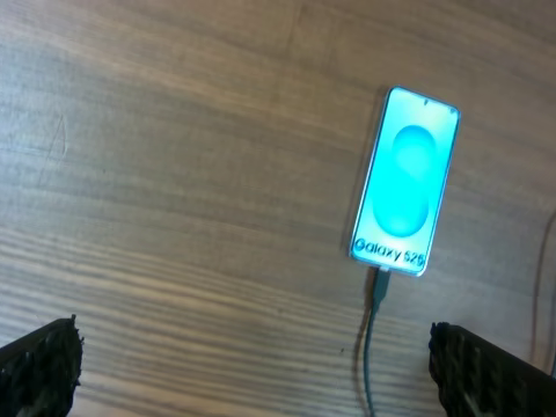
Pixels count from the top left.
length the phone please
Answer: roughly 148 millimetres
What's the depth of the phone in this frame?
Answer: roughly 313 millimetres
